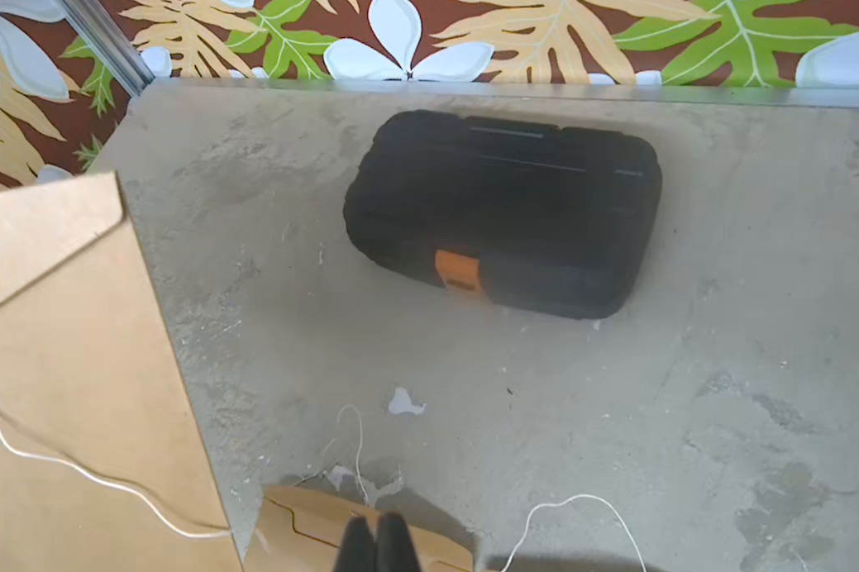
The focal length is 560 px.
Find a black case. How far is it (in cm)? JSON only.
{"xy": [509, 209], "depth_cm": 44.5}
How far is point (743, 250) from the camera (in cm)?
43.8
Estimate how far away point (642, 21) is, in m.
0.525
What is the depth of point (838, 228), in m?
0.423
